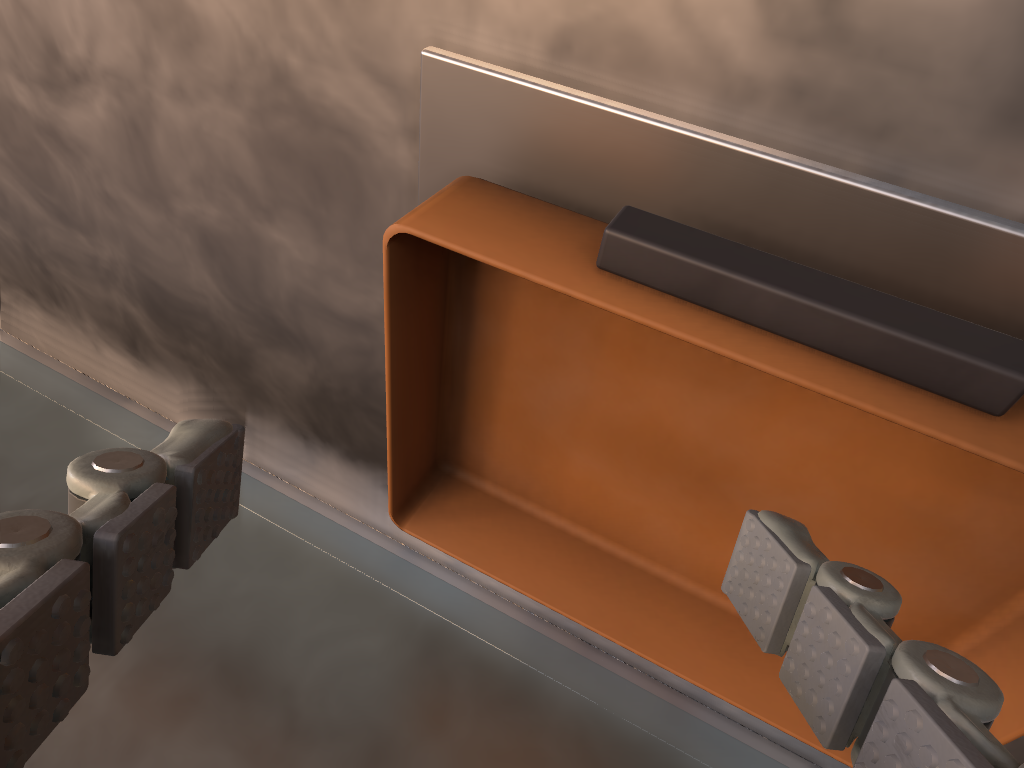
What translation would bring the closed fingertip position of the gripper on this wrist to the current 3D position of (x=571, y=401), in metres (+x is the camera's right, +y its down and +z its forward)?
(0.030, -0.022, 0.136)

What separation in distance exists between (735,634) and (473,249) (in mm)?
231

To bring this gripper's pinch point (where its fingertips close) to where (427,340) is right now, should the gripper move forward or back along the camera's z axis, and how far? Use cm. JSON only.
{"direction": "forward", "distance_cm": 12.7}

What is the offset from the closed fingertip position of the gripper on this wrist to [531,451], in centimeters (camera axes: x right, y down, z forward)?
(1.3, 0.4, 16.9)

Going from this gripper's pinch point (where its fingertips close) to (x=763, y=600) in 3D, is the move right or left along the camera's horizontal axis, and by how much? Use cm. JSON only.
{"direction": "right", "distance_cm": 5.8}

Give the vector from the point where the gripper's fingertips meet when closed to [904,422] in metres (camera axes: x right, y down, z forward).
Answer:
(0.107, -0.019, 0.019)

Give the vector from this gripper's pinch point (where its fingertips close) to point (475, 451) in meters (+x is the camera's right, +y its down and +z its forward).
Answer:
(-0.016, 0.007, 0.190)

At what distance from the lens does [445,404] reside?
1.059 feet

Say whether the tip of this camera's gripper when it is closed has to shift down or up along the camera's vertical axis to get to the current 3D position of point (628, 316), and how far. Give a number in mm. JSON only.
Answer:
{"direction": "up", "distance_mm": 49}

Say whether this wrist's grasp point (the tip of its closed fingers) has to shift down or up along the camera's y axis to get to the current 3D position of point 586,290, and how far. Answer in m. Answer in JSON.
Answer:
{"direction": "up", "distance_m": 0.058}

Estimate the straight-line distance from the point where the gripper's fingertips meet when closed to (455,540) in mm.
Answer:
187

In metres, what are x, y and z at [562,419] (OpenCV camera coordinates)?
(0.024, 0.017, 0.292)

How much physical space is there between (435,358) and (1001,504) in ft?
0.737

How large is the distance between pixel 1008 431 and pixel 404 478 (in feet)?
0.792

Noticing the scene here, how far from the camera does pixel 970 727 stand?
0.090 metres

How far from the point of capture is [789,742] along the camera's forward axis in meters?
0.422

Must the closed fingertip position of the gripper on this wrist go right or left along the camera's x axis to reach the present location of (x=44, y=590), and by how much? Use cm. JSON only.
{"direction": "left", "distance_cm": 5.6}

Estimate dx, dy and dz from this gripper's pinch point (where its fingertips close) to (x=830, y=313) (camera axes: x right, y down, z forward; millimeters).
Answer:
(92, -49, 26)

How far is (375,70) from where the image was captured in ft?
0.862

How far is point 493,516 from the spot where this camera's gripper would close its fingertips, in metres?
0.196
